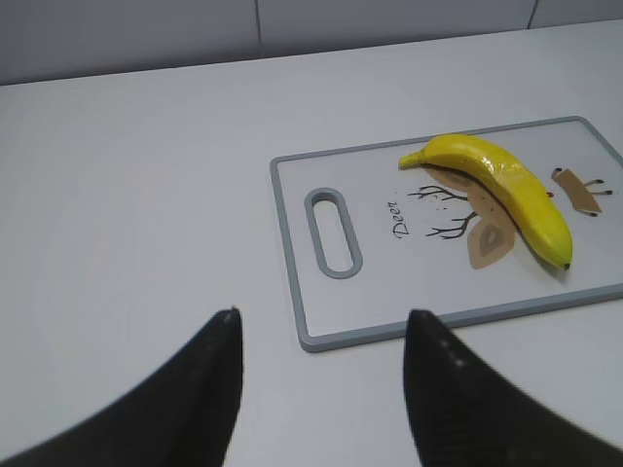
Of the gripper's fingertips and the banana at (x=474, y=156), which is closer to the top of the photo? the banana at (x=474, y=156)
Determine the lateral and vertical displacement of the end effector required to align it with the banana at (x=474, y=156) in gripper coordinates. 15.2 centimeters right / 3.3 centimeters down
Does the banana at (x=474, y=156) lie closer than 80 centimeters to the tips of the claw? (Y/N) Y
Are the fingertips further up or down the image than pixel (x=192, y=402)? up
